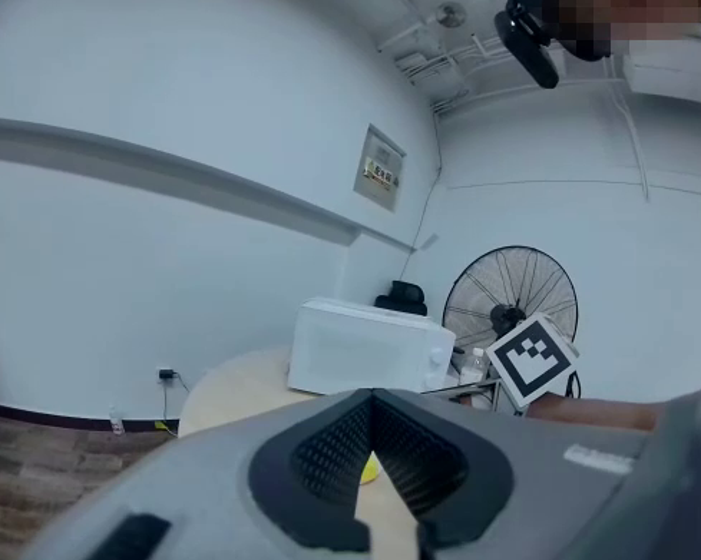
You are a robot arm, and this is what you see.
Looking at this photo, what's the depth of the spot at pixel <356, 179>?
56.3 inches.

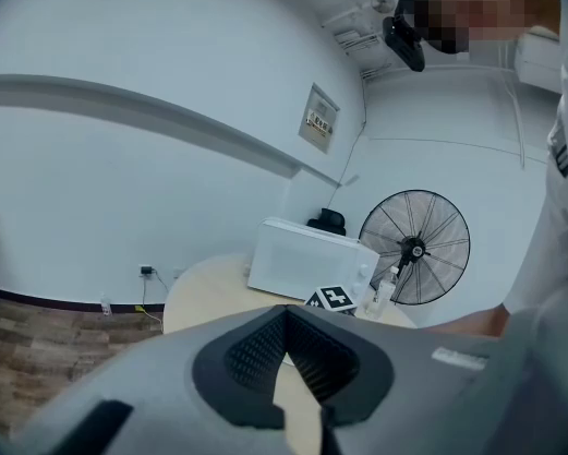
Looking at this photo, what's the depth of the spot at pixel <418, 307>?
45.3 inches.

